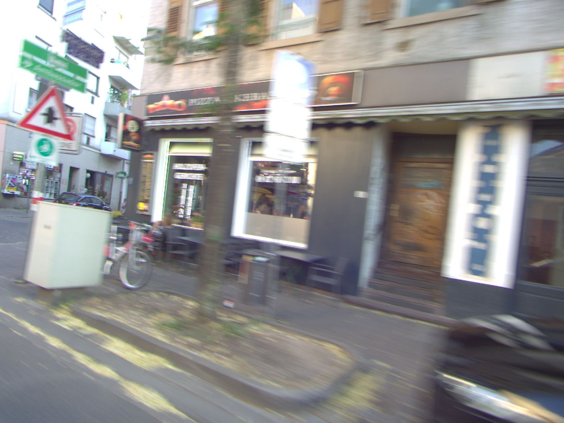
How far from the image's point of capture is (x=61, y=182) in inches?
885

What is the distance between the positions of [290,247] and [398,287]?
2.31 meters

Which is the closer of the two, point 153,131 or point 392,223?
point 392,223

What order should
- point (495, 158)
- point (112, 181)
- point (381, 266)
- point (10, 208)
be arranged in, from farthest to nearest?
point (112, 181)
point (10, 208)
point (381, 266)
point (495, 158)

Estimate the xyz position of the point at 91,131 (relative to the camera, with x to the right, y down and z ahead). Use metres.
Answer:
(-13.80, -5.58, 25.04)

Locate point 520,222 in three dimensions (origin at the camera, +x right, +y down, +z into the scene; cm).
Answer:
(383, 18, 566)

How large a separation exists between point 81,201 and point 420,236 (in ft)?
62.1

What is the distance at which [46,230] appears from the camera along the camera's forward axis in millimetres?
4535

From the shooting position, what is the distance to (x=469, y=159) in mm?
5825

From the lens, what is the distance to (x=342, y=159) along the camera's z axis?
6.82 m

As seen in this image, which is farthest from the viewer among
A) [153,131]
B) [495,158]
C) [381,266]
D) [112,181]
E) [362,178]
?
[112,181]

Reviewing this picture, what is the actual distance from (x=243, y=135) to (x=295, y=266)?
3.16 m

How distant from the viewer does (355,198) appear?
6.63 m

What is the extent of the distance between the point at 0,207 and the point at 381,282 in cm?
2066

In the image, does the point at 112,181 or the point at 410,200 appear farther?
the point at 112,181

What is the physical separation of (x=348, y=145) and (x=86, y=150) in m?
23.4

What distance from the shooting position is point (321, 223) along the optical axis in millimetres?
6946

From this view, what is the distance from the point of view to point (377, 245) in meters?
7.22

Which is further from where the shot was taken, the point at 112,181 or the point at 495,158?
the point at 112,181

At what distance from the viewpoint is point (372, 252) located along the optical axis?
6878 millimetres

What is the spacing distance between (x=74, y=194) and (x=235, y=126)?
19509 millimetres

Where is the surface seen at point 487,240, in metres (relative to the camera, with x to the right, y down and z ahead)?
(3.27, 0.45, 5.61)

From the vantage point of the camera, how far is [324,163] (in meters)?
7.00
